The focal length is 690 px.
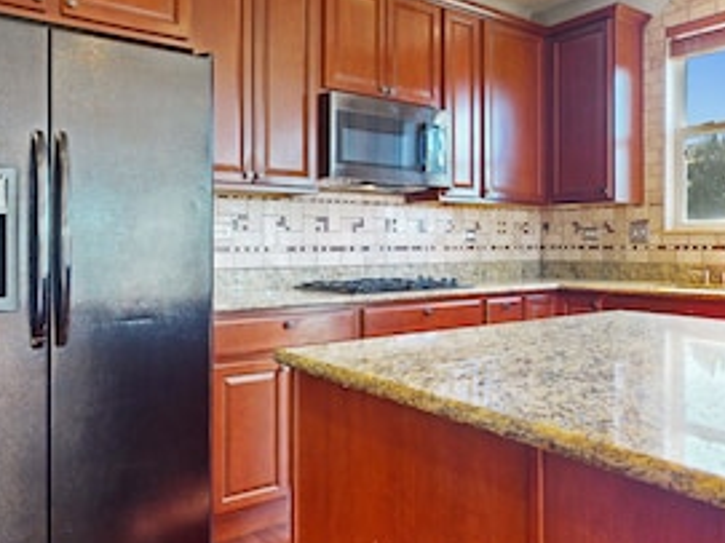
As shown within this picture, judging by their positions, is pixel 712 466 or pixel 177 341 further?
pixel 177 341

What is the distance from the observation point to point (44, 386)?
1953 mm

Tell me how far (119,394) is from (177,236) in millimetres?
509

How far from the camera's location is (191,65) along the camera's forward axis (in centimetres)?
219

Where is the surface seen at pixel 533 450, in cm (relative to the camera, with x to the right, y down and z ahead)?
(21, 22, 86)

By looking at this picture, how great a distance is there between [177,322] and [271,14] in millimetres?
1452

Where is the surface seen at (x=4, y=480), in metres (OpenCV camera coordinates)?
(-0.97, 0.56, 1.90)

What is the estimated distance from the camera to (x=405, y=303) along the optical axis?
297cm

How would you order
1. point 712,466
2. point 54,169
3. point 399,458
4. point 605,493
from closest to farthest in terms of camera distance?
point 712,466 → point 605,493 → point 399,458 → point 54,169

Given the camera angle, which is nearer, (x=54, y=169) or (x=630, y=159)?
(x=54, y=169)

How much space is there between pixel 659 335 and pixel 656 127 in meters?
2.72

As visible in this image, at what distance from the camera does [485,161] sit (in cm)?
373

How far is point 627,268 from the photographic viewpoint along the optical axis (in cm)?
392

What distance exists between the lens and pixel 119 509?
2.10 m

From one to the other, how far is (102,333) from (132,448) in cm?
37

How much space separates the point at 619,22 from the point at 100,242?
2987 millimetres

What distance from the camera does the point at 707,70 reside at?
3616mm

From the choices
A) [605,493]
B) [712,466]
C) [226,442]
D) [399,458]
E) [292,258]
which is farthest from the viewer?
[292,258]

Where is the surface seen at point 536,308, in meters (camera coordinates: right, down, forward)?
(0.88, 0.18, 3.46)

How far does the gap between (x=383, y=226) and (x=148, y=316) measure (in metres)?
1.81

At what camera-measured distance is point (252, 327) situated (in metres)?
2.54

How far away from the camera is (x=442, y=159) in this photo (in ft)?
11.2

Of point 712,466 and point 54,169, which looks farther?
point 54,169
